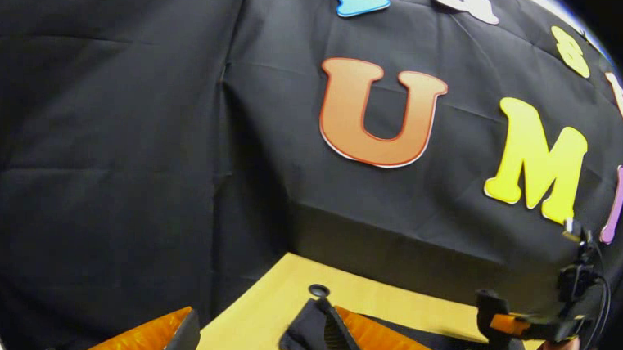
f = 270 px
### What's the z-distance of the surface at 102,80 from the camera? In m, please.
Depth: 0.415 m.

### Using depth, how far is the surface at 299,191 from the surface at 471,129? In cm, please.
Around 46.7 cm.

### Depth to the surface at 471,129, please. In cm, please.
It's about 53.9 cm away.

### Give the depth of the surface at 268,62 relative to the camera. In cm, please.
Close to 64.3 cm.

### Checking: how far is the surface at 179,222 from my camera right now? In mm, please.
Somewhere near 623 mm.

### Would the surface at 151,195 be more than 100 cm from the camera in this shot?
No

